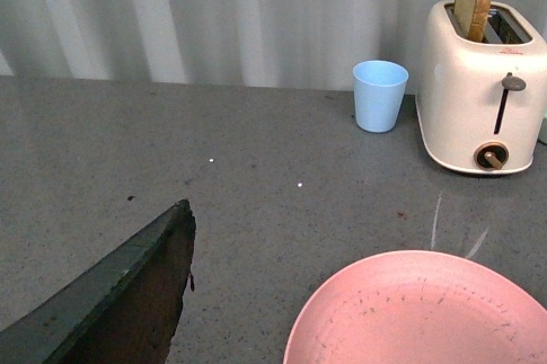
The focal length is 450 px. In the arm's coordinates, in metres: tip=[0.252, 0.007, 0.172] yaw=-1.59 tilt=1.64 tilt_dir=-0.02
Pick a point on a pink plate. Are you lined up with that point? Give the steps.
Pink plate: pixel (435, 325)
Spot straight below the gripper: below the image
Error right in the image ≈ 0.082 m
Error up in the image ≈ 0.188 m
Image right, in the arm's axes = (cos(yaw), sin(yaw)) = (cos(-1.59), sin(-1.59)) = (-0.019, -1.000)
Image up, in the arm's axes = (-sin(yaw), cos(yaw)) = (1.000, -0.019)
Move = error right * image right + error up * image up = 0.082 * (-0.019, -1.000) + 0.188 * (1.000, -0.019) = (0.186, -0.086) m
Goal = tip + move = (0.252, 0.007) + (0.186, -0.086) = (0.438, -0.079) m
Length of the move = sqrt(0.186^2 + (-0.086)^2) = 0.205 m
Lined up (within 0.02 m)? 0.205 >= 0.02, so no
